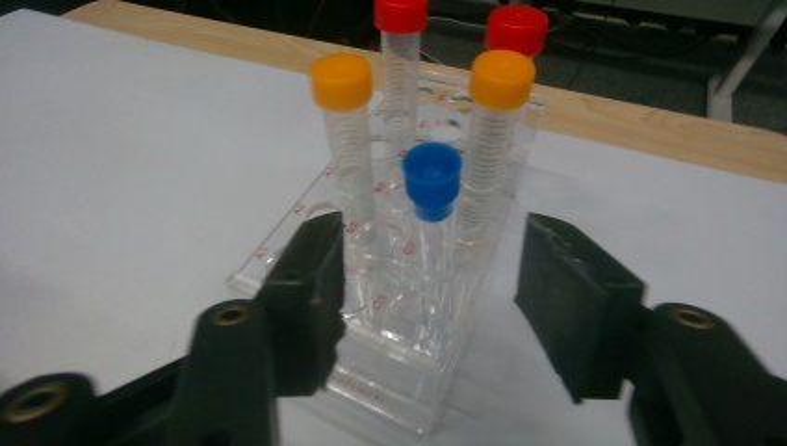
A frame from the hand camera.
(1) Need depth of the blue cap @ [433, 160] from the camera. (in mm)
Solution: Its depth is about 112 mm.
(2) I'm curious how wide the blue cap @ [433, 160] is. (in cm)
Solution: The blue cap @ [433, 160]: about 1.5 cm.
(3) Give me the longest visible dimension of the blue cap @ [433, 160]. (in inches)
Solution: close to 0.9 in
